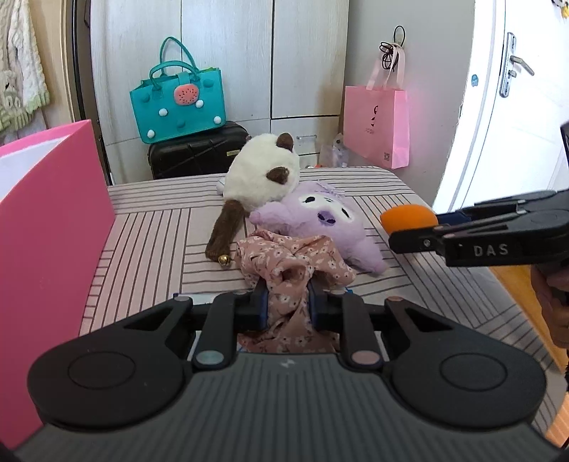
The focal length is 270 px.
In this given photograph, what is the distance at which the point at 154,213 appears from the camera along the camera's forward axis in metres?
0.256

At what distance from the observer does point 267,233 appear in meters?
0.169

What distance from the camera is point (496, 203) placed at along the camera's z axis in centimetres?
17.0

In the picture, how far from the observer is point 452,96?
1.862 ft

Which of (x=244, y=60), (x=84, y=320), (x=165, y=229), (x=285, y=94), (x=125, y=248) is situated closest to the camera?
(x=84, y=320)

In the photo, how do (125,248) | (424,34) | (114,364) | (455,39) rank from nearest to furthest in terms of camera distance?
(114,364) → (125,248) → (455,39) → (424,34)

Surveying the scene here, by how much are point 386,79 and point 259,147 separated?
0.778m

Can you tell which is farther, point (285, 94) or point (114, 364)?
point (285, 94)

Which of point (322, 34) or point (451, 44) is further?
point (322, 34)

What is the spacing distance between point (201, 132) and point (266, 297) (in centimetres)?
82.8

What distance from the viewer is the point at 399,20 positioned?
665mm

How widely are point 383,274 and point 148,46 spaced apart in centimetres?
100.4

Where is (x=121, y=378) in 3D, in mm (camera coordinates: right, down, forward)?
(-37, 36, 43)

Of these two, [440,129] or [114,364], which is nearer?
[114,364]

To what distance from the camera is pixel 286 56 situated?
0.922 metres

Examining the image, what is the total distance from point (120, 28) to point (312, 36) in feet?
2.480

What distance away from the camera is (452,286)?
7.62 inches

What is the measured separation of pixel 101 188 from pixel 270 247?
0.610 ft

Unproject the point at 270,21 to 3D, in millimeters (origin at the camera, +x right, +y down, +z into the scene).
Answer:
(-61, -758, 809)

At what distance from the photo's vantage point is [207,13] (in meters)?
0.713

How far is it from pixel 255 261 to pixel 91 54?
1.040m

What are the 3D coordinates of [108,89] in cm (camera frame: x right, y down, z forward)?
(-65.2, -47.6, 72.4)

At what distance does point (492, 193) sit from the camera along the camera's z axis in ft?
2.513
